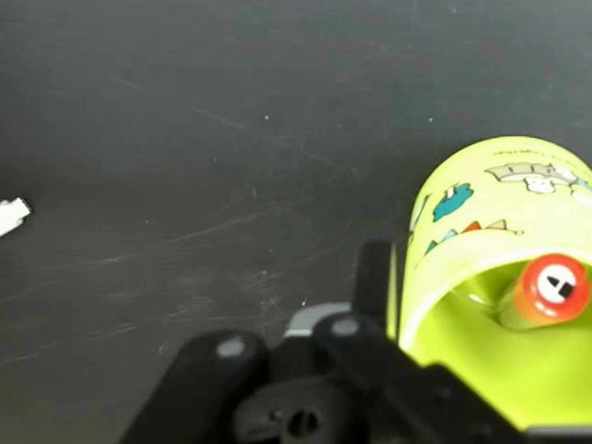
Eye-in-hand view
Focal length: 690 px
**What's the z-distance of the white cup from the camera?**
I'd need a view that shows the white cup, and this one doesn't.

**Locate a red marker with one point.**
(x=550, y=291)

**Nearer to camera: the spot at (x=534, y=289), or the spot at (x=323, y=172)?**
the spot at (x=534, y=289)

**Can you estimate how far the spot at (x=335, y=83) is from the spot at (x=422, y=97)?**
approximately 35 millimetres

